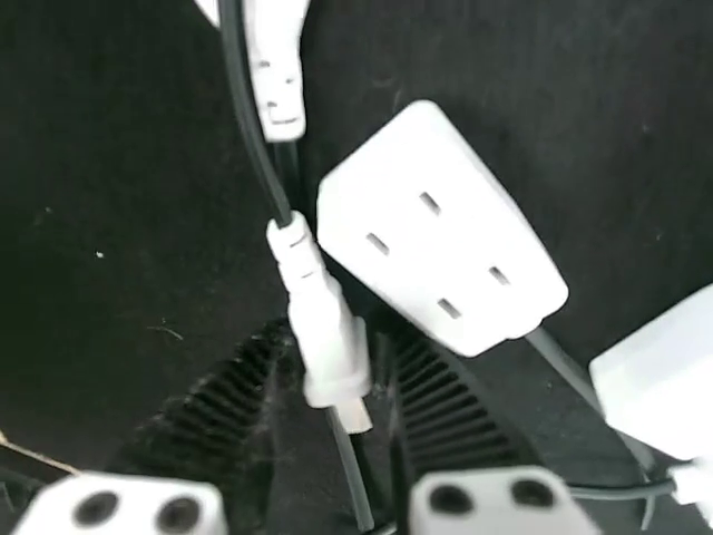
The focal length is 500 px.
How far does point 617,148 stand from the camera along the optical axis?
101mm

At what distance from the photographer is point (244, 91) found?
0.090 metres

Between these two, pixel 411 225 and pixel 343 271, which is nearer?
pixel 411 225

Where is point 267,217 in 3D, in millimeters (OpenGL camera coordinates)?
(-18, 10, -113)

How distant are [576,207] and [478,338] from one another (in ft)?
0.115

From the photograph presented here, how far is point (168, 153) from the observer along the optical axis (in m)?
0.104

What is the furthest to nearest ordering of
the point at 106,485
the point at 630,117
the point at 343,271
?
the point at 343,271, the point at 630,117, the point at 106,485

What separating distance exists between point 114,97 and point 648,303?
12.8 centimetres

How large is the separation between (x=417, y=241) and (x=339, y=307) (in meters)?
0.023

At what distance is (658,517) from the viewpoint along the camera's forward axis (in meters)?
0.182

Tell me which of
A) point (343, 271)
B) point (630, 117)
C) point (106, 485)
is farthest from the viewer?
point (343, 271)

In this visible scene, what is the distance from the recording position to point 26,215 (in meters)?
0.115

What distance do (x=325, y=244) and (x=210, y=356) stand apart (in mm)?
62

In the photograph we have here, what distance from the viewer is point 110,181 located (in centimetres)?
10.9

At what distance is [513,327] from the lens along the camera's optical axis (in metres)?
0.105

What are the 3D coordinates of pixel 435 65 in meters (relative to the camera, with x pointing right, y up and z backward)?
(0.015, 0.036, -0.092)

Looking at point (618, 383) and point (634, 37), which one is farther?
point (618, 383)

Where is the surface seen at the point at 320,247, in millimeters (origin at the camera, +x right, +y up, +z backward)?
(-7, 3, -116)

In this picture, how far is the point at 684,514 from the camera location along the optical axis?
180 millimetres

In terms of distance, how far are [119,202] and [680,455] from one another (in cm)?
14.8

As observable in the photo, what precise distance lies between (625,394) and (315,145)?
0.093 metres

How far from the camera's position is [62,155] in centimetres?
10.5
